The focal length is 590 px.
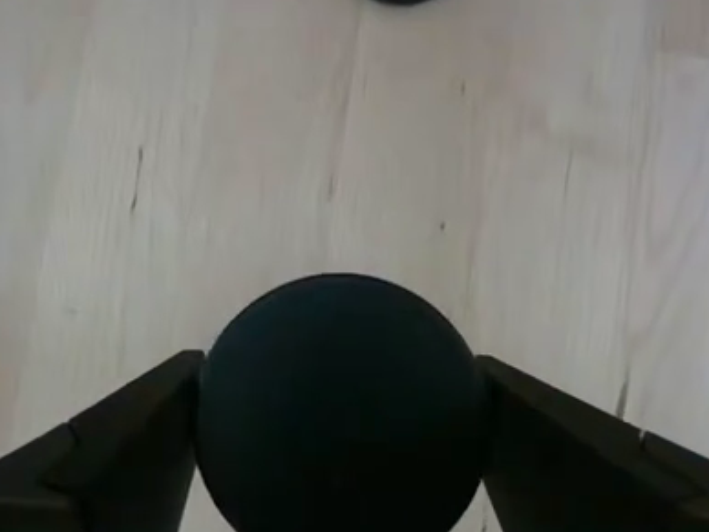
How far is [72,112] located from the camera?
0.191m

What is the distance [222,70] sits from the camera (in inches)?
7.79

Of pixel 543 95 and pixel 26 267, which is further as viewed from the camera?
pixel 543 95

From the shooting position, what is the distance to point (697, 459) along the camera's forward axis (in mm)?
72

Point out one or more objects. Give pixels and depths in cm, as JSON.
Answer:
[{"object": "small hourglass", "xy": [340, 421], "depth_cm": 8.9}]

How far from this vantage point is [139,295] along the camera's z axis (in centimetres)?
18.6

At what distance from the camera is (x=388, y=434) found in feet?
0.292

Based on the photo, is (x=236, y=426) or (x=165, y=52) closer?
(x=236, y=426)

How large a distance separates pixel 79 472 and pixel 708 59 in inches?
9.06

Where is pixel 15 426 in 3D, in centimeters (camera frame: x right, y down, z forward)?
(-10.9, 5.2, 17.7)

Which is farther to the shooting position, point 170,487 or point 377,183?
point 377,183

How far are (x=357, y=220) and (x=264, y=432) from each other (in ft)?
0.380

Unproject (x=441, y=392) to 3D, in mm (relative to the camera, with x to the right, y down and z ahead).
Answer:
(13, 19, 91)

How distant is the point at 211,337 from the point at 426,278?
0.072m

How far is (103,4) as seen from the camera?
0.197m

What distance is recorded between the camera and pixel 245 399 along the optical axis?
8.8cm

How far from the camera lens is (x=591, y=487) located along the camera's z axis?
73mm

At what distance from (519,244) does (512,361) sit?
0.123ft
